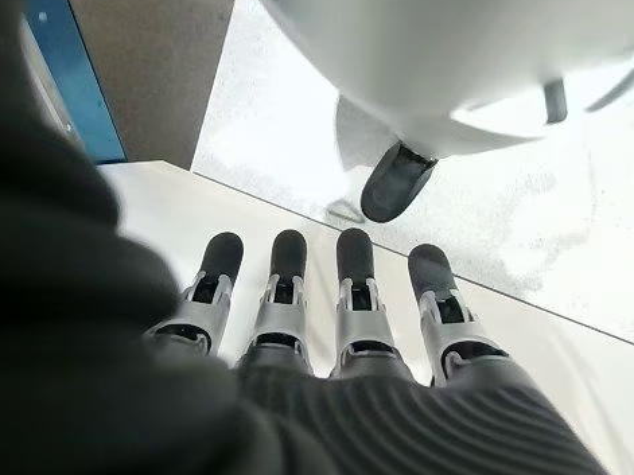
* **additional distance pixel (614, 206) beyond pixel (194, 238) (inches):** 4.7
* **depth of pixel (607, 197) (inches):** 20.8
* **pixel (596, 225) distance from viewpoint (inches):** 21.2
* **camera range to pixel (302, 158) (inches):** 23.9
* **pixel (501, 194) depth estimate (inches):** 21.8
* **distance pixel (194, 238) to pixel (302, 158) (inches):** 9.8
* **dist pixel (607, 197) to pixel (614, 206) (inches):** 0.5
